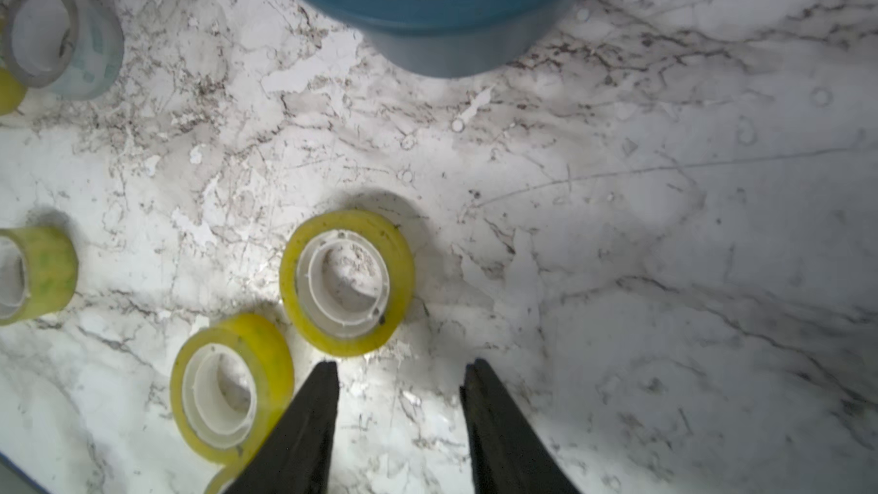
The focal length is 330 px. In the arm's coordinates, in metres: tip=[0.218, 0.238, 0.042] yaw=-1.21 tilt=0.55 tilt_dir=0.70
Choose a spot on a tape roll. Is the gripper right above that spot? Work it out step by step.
Tape roll: pixel (346, 324)
Where the gripper would land: (421, 343)
Offset right in the image ~ -0.027 m
Offset up in the image ~ 0.008 m
Image right, in the arm's axes = (cos(yaw), sin(yaw)) = (cos(-1.21), sin(-1.21)) = (0.353, -0.936)
Image up, in the arm's axes = (-sin(yaw), cos(yaw)) = (0.936, 0.353)
Move = offset right * image right + offset up * image up = -0.027 * (0.353, -0.936) + 0.008 * (0.936, 0.353) = (-0.002, 0.028) m
Target = tip + move = (0.218, 0.238) + (-0.002, 0.028) = (0.216, 0.266) m
Length of the move = sqrt((-0.002)**2 + 0.028**2) = 0.028 m
Lined up (within 0.02 m)? 0.028 >= 0.02, so no
